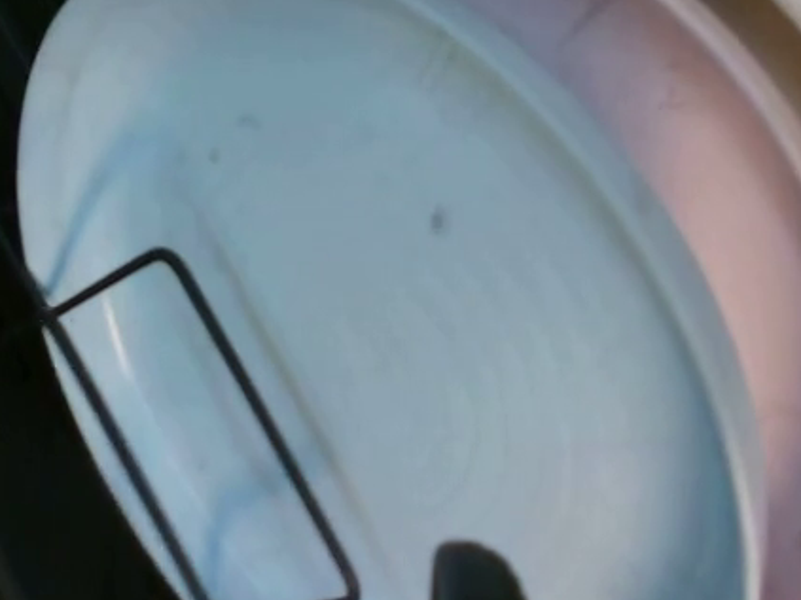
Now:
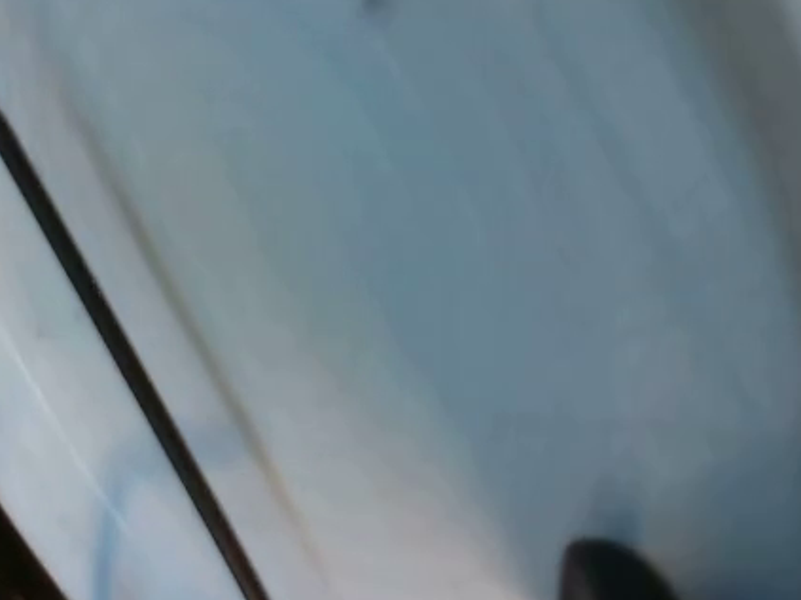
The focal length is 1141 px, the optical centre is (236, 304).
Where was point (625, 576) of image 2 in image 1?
on the gripper
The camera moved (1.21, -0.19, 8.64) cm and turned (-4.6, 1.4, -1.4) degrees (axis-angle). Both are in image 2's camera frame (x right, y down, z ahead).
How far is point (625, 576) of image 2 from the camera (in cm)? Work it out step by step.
Same point in image 1: it moves with the camera, so can't triangulate
Depth: about 10.3 cm
